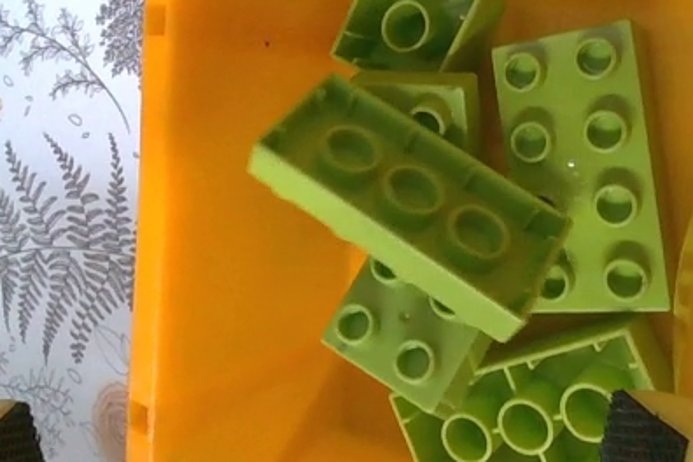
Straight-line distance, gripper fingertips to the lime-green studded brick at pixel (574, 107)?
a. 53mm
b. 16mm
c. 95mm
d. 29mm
c.
